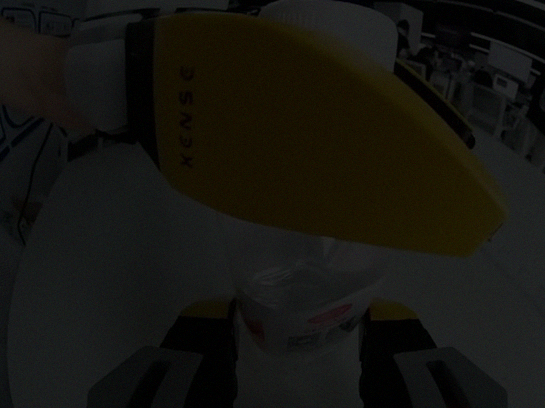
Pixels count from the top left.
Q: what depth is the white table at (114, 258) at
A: 7.9 inches
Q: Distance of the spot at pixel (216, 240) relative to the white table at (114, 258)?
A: 4.6 inches
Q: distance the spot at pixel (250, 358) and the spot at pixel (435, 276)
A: 6.9 inches
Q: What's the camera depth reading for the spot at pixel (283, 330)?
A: 2.8 inches
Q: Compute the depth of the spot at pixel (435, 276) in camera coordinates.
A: 6.9 inches
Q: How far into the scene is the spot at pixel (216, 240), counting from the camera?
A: 8.7 inches
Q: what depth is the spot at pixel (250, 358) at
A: 5.3 inches
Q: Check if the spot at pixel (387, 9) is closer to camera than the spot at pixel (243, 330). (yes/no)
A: no
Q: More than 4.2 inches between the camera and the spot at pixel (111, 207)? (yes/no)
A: yes
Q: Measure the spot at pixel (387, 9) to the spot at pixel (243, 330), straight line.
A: 203.6 inches
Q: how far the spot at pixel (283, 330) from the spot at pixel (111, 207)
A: 11.6 inches
